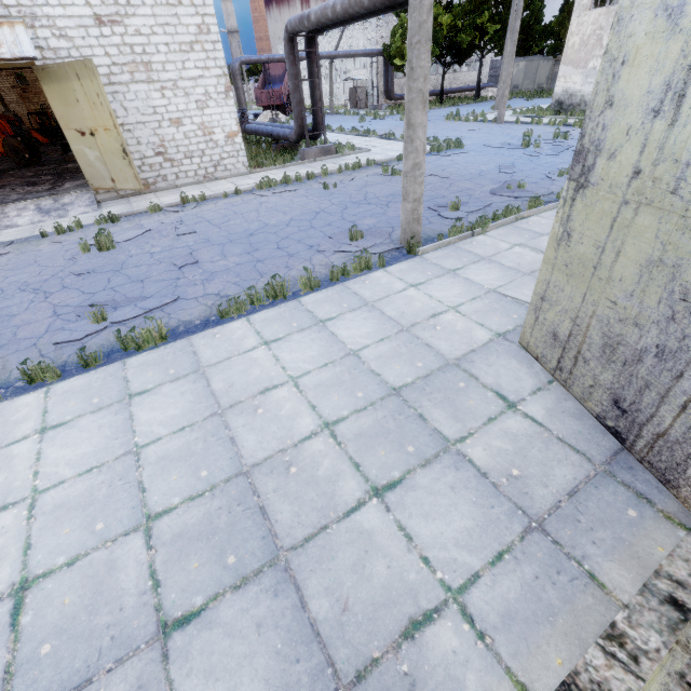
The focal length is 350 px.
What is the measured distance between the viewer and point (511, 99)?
38219 mm

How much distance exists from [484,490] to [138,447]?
3.82 metres

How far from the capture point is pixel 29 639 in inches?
105

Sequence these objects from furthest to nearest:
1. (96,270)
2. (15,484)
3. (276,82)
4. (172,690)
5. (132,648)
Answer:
(276,82) → (96,270) → (15,484) → (132,648) → (172,690)

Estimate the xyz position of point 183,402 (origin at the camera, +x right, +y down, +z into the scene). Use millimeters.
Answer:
(-2151, 750, 4574)

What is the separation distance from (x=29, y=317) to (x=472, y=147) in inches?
751

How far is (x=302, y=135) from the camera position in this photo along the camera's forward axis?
17.3 metres

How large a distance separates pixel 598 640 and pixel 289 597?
88.2 inches

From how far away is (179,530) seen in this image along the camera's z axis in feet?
10.6

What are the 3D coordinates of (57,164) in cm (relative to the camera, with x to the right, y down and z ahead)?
(-1686, -1060, 2025)

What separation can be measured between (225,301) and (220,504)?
418 cm

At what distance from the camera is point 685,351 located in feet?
9.01

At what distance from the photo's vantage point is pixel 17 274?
8453 mm

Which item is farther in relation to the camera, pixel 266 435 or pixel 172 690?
pixel 266 435

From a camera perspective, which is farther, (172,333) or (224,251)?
(224,251)

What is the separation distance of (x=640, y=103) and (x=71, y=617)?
20.0 ft

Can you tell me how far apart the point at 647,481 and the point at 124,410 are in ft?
19.4

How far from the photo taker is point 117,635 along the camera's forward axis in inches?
104

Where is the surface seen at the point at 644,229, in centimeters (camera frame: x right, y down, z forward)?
(250, -97, 289)

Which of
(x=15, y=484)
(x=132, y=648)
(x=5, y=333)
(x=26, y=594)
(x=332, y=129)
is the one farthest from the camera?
(x=332, y=129)

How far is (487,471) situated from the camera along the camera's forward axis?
3490 mm

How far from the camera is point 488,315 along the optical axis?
18.5 ft

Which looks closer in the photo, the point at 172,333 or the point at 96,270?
the point at 172,333
